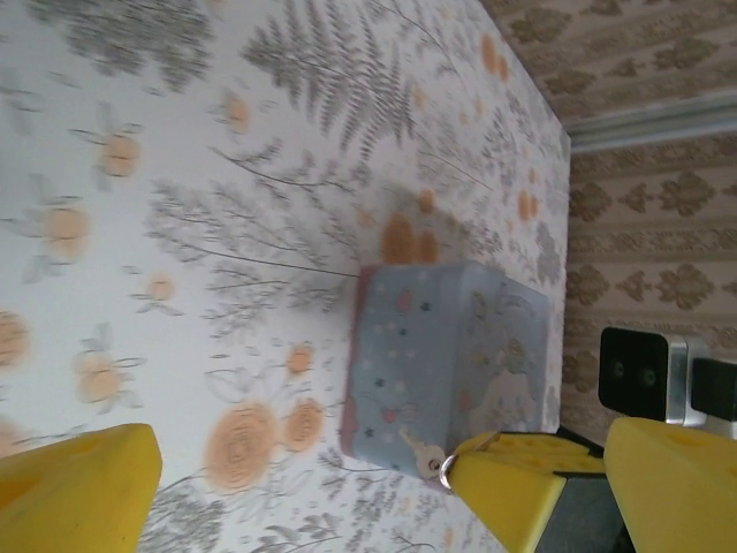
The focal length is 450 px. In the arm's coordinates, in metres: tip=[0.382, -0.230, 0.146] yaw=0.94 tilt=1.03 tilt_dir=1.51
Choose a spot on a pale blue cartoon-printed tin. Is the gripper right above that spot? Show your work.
Pale blue cartoon-printed tin: pixel (446, 371)
Going straight down, the gripper lands at: (104, 377)
Offset right in the image ≈ 0.143 m
Offset up in the image ≈ -0.012 m
Image right, in the arm's axes = (cos(yaw), sin(yaw)) = (cos(0.94), sin(0.94)) = (0.590, 0.808)
Image up, in the arm's axes = (-sin(yaw), cos(yaw)) = (-0.808, 0.590)
Move = offset right · image right + offset up · image up = 0.143 · (0.590, 0.808) + (-0.012) · (-0.808, 0.590) = (0.094, 0.108) m
Goal = tip + move = (0.382, -0.230) + (0.094, 0.108) = (0.476, -0.122) m
Length of the move = √(0.094² + 0.108²) = 0.143 m
Lined up (within 0.02 m)? 0.143 ≥ 0.02, so no
